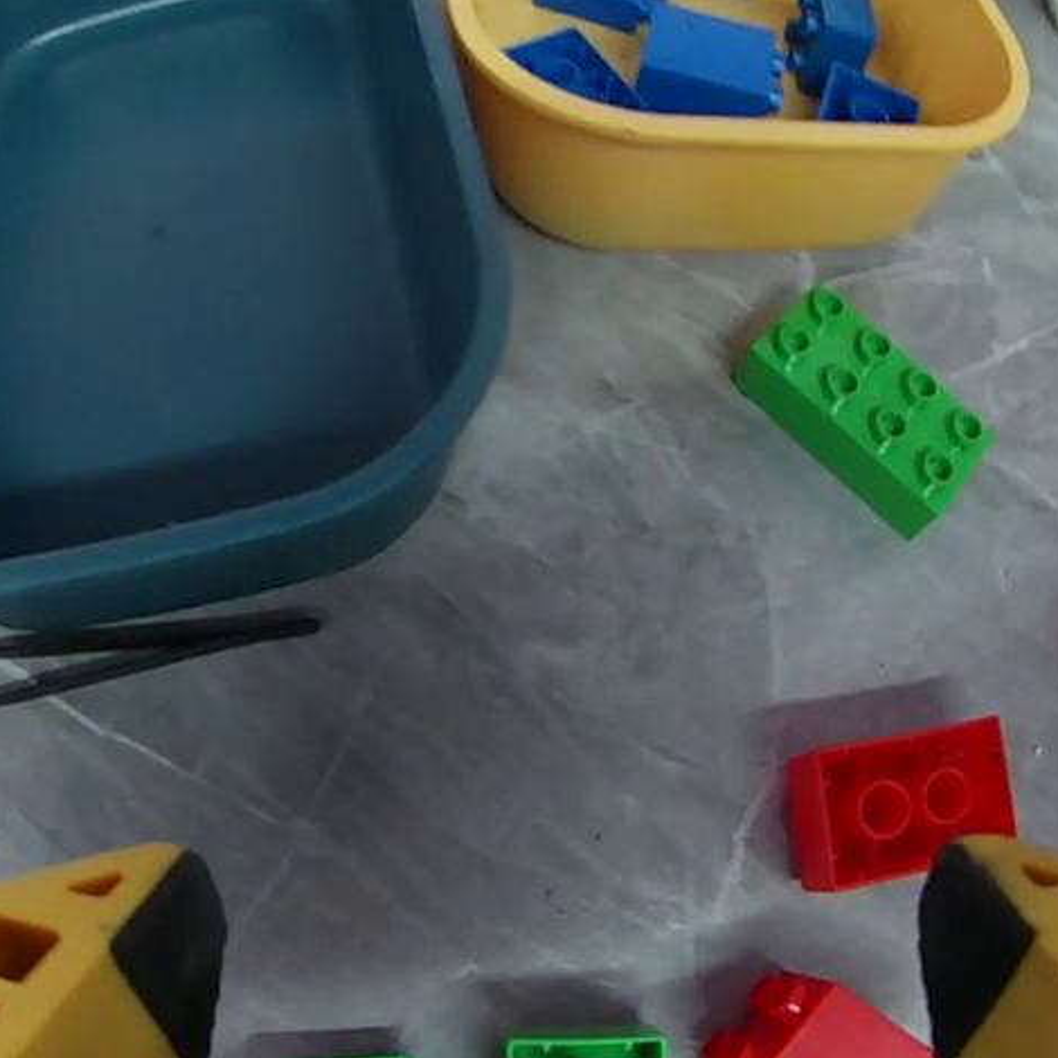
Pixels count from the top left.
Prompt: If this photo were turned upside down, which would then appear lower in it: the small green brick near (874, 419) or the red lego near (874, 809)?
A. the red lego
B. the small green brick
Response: B. the small green brick

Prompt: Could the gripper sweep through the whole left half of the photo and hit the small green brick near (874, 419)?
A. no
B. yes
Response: A. no

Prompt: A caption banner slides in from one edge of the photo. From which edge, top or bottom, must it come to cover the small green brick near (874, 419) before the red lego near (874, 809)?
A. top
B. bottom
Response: A. top

